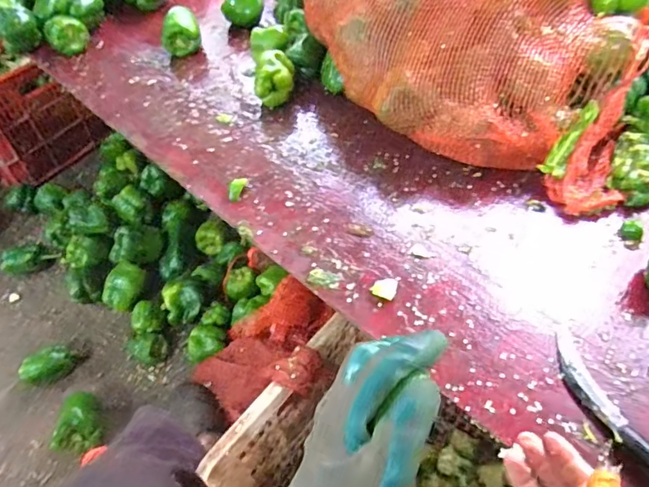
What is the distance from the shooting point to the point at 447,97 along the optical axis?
2.106ft

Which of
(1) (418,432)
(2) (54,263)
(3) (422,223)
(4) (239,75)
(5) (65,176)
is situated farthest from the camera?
(5) (65,176)

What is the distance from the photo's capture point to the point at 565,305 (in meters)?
0.55

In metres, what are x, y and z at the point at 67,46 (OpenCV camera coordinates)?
(-0.447, -0.342, 0.854)

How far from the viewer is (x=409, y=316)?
554mm

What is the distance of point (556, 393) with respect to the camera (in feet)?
1.60

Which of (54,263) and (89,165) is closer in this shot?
(54,263)

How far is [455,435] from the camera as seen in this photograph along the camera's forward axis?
2.509 ft

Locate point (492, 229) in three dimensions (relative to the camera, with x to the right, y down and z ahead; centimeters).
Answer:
(21.4, -1.8, 62.6)

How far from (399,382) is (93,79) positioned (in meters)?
0.79

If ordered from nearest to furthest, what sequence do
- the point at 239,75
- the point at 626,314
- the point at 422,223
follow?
1. the point at 626,314
2. the point at 422,223
3. the point at 239,75

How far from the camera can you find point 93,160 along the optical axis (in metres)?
1.16

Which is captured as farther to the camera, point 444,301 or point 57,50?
point 57,50

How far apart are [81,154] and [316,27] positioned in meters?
0.68

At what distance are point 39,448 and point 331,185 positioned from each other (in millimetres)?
629

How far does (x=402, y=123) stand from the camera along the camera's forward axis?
2.140 ft

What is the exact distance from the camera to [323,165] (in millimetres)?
710

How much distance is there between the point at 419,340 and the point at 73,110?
1.05 meters

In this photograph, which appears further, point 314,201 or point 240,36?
point 240,36

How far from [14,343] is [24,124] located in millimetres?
453

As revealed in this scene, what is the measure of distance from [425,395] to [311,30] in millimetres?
661

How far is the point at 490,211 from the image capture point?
64.5cm

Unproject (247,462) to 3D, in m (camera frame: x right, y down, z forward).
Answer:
(-0.093, 0.264, 0.592)
